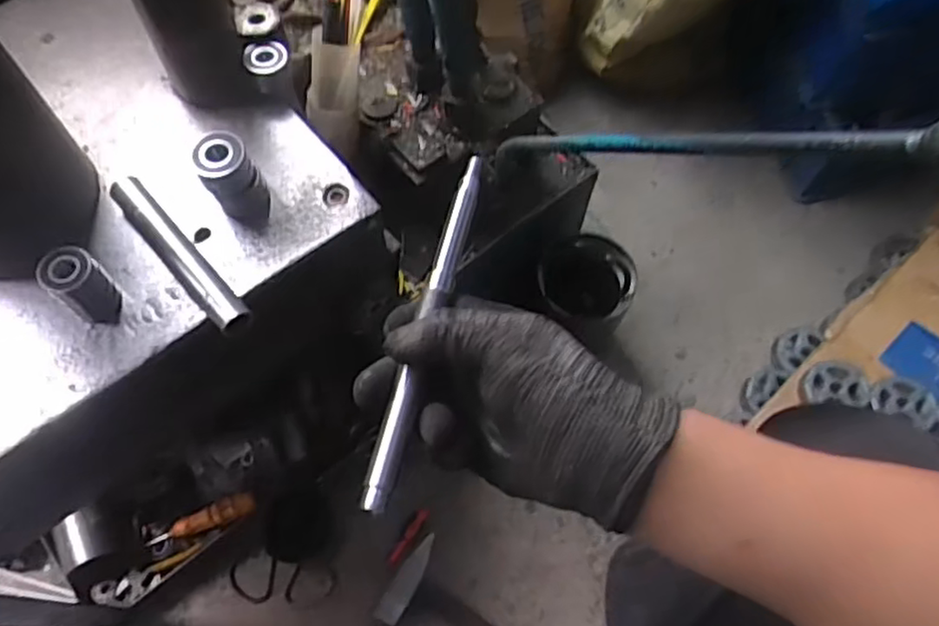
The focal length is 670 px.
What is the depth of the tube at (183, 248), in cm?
47.8
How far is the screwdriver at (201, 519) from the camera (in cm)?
82.9
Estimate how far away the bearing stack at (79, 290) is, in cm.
45.7
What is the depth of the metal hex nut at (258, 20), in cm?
54.4
